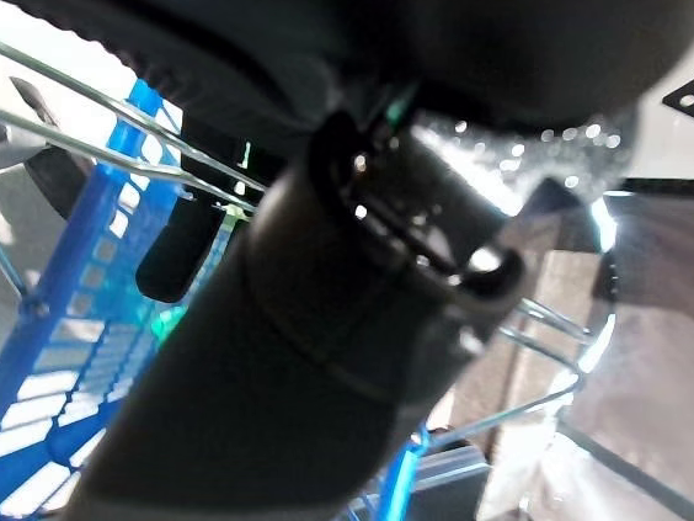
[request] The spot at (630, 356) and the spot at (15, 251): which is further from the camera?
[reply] The spot at (630, 356)
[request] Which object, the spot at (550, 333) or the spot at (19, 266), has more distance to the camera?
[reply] The spot at (550, 333)
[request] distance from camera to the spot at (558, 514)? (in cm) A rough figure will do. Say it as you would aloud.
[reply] Seventy-four centimetres
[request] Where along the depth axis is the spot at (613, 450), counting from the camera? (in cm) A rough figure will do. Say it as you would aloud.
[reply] Sixty-seven centimetres
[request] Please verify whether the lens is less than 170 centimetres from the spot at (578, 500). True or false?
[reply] True
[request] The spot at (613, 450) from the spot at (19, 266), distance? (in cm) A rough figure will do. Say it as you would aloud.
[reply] Ninety-nine centimetres
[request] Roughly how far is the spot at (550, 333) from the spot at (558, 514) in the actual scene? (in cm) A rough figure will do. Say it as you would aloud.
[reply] Forty-one centimetres
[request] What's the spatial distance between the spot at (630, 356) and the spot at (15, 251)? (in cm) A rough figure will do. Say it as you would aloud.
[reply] One hundred centimetres
